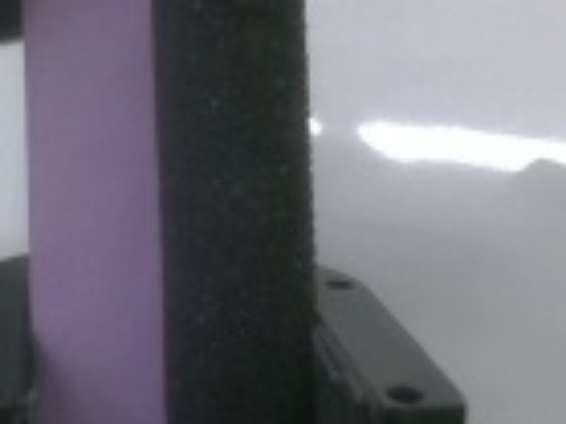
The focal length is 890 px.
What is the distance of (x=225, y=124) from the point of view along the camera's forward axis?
0.290 ft

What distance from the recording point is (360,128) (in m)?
0.215

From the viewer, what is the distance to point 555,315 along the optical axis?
0.604 ft

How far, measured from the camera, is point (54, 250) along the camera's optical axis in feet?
0.278

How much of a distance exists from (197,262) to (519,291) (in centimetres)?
11.5

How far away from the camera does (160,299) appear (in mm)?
86

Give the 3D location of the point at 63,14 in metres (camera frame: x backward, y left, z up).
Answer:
(-0.084, 0.021, 0.019)

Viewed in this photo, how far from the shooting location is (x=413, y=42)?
21.5cm

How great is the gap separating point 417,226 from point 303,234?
0.375ft

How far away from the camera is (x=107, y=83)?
85 mm

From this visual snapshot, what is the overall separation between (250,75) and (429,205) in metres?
0.118

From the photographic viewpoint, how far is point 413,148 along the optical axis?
0.681ft

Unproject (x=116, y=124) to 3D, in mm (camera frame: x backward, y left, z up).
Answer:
(-85, 16, 9)

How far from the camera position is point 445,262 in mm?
197

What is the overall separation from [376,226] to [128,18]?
0.419 feet

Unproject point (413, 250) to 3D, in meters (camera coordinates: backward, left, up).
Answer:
(-0.201, -0.026, -0.009)
